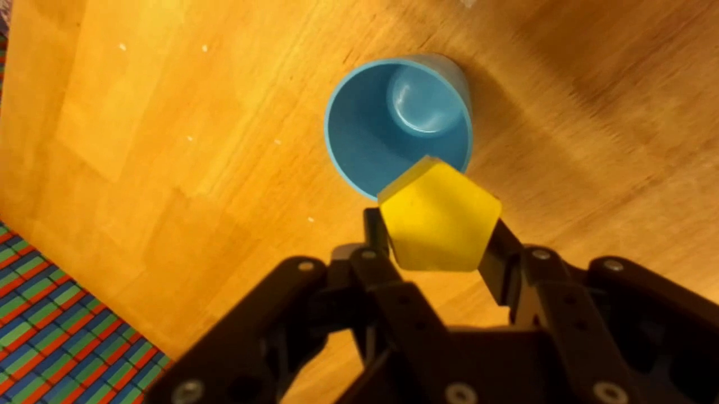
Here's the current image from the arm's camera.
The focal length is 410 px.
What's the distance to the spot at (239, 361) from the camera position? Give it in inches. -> 3.3 in
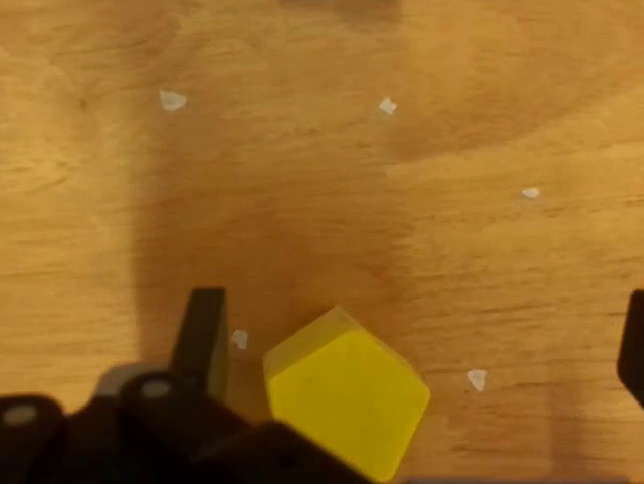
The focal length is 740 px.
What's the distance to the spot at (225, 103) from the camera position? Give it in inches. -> 8.5 in
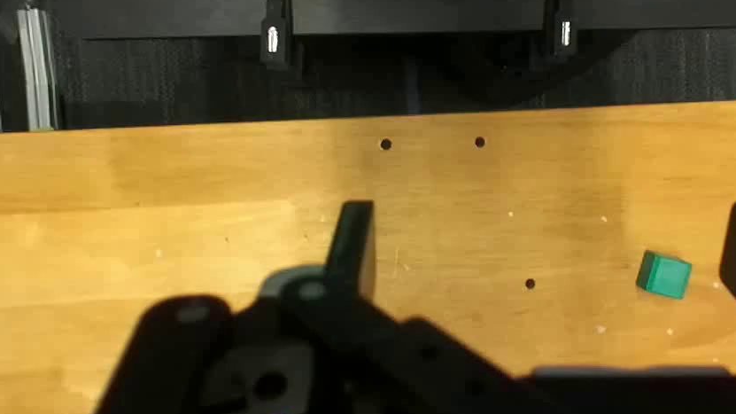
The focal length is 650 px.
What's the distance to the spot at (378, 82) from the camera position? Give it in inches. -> 51.1 in
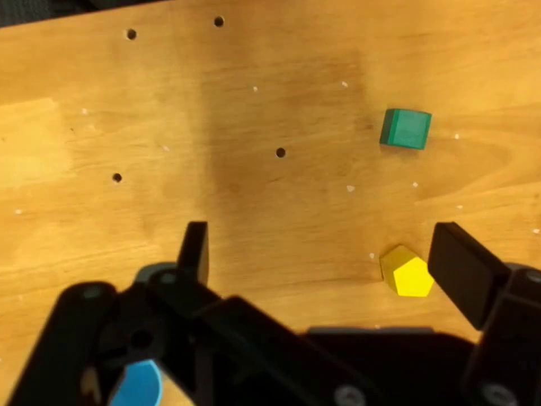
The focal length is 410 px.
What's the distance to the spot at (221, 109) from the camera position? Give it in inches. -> 15.5 in
